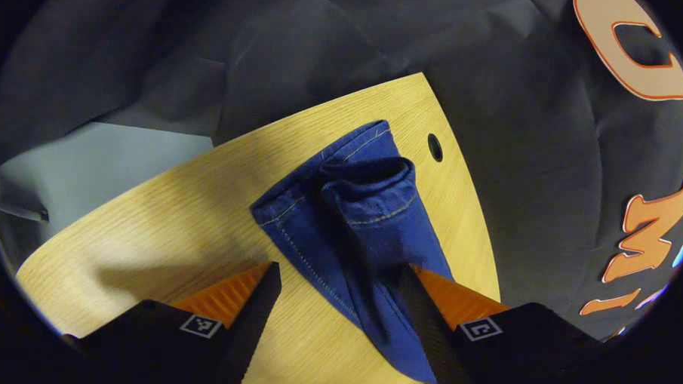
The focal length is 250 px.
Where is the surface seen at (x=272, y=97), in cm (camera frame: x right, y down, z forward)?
(-15.3, -23.1, 47.1)

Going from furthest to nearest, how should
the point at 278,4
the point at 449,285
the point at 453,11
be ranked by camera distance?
the point at 453,11 > the point at 278,4 > the point at 449,285

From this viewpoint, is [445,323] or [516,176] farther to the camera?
[516,176]

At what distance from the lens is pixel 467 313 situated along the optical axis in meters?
0.085

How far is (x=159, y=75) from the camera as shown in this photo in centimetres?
28.5

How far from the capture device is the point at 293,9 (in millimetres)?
261

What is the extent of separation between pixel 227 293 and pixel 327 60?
445 mm

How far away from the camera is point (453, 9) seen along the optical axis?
283 millimetres

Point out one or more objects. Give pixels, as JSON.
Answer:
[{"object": "cuffs", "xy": [364, 173]}, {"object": "jeans", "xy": [354, 228]}]

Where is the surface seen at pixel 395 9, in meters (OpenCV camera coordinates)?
(0.100, -0.369, 0.302)

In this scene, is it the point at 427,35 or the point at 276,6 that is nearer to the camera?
the point at 276,6

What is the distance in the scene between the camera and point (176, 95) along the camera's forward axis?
0.401 m

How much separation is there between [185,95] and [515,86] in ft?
2.364

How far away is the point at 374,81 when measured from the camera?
0.442 metres

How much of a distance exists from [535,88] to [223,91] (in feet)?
2.263

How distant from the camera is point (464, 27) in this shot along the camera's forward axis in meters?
0.310

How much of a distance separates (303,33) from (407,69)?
0.229m

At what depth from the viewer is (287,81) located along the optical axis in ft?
1.407
